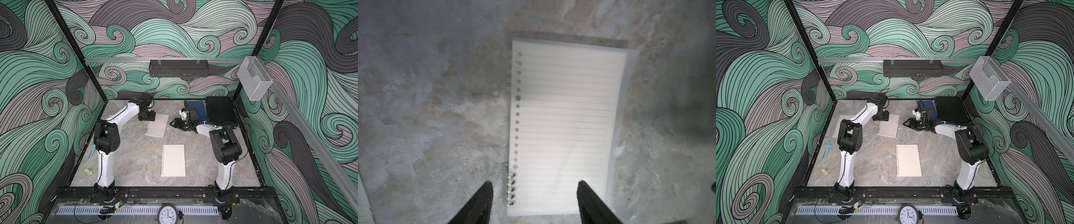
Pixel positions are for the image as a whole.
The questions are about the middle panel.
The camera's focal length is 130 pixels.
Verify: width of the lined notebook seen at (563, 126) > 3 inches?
Yes.
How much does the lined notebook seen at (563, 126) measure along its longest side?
9.2 inches.
